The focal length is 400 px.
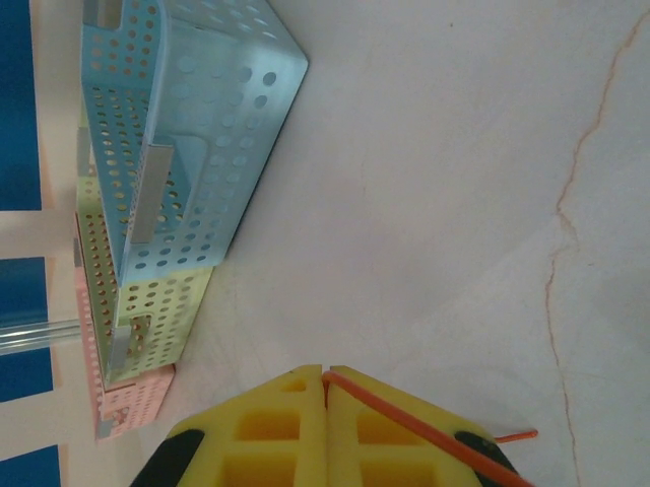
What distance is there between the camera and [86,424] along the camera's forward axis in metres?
0.812

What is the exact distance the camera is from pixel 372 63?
18.6 centimetres

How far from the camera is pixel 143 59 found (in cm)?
43.9

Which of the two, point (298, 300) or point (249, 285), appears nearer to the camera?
point (298, 300)

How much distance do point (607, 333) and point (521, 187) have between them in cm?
5.1

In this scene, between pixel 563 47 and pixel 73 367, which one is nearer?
pixel 563 47

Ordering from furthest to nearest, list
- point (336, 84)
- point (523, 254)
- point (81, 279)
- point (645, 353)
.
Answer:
point (81, 279) > point (336, 84) > point (523, 254) > point (645, 353)

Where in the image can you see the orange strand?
[405,420]

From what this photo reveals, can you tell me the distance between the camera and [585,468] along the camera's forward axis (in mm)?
122

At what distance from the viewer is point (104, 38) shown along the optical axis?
41.0cm

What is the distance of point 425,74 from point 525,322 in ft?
0.338

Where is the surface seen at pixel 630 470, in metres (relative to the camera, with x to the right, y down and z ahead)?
(0.087, 0.064, 0.112)

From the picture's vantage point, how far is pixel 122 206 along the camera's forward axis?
348 millimetres

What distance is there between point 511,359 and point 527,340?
0.010m

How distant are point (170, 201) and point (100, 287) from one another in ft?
0.741

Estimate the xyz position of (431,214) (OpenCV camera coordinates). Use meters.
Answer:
(0.045, -0.012, 0.164)

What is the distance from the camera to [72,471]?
757mm

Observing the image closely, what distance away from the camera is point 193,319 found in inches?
16.46
